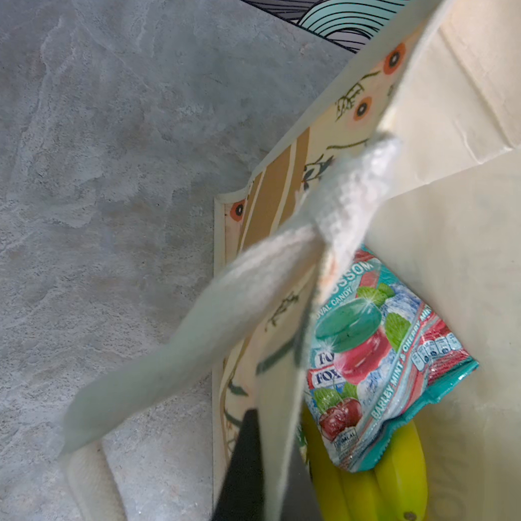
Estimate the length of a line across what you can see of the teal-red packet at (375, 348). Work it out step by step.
Actual span ≈ 11.8 cm
Edges: (310, 411), (424, 302)
Span in pixels = √((424 − 310)² + (411 − 302)²) = 158 px
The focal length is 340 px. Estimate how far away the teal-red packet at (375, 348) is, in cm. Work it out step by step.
Distance = focal length × actual span ÷ span in pixels = 340 × 11.8 ÷ 158 = 25.4 cm
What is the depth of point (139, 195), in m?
0.346
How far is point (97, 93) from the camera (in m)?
0.359
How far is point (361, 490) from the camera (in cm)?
23.2
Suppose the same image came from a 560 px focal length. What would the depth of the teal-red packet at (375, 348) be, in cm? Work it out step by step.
Distance = focal length × actual span ÷ span in pixels = 560 × 11.8 ÷ 158 = 41.8 cm
